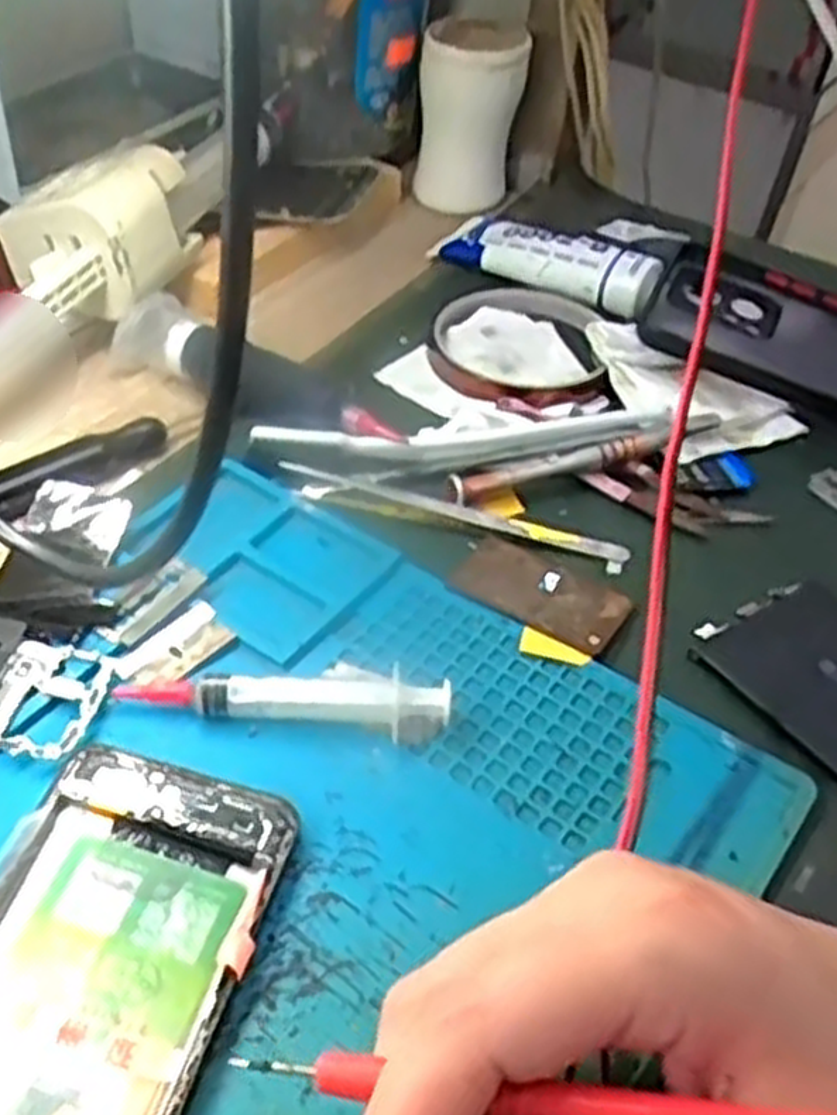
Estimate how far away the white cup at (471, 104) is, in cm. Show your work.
Edge pixels: (480, 20), (452, 214)
True span ≈ 10.5 cm
Apparent span = √((480 - 452)² + (214 - 20)²) = 196 px
Focal length ≈ 1060 px
Depth = focal length · true span / apparent span = 1060 · 10.5 / 196 = 56.8 cm
